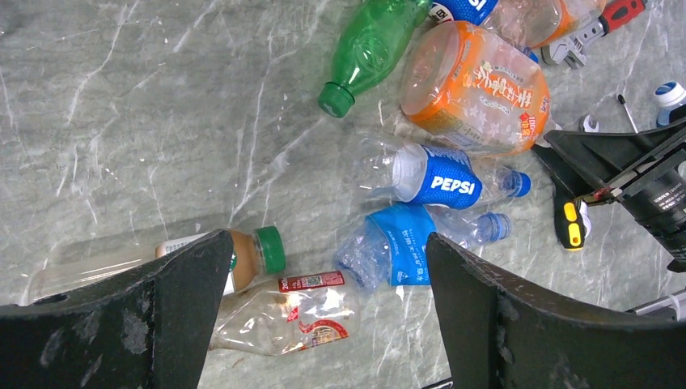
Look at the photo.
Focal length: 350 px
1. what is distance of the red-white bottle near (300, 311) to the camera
~0.284 meters
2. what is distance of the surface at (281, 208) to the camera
~0.331 meters
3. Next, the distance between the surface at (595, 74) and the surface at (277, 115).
~0.468 meters
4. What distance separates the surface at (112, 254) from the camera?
~0.280 meters
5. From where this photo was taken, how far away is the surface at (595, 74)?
~0.496 meters
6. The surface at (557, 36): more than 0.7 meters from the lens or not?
No
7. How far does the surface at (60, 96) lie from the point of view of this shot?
~0.270 meters
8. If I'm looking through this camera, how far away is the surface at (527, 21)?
~0.397 meters
